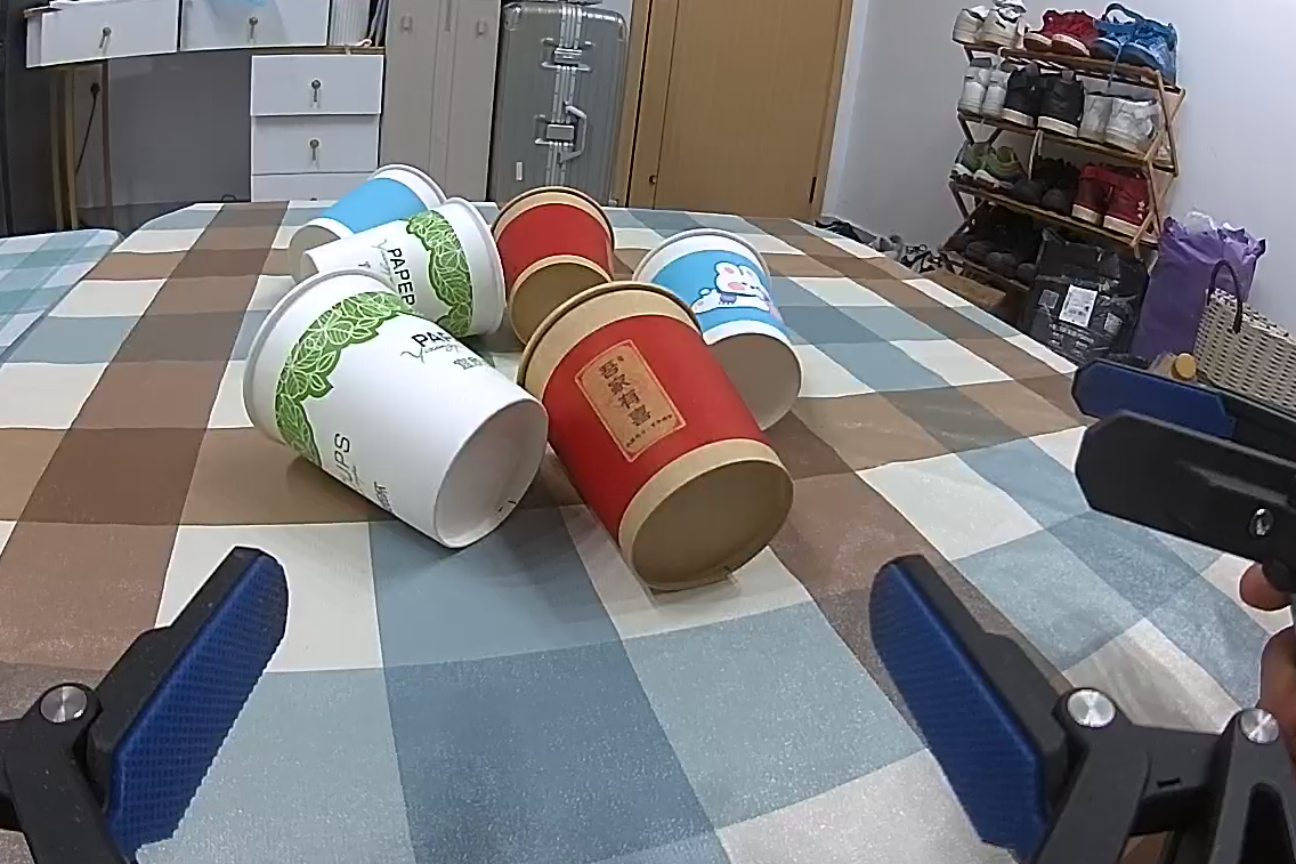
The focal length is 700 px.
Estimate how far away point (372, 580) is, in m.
0.22
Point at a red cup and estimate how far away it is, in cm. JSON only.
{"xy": [655, 435], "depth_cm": 22.5}
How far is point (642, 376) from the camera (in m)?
0.24
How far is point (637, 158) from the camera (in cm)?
346.8
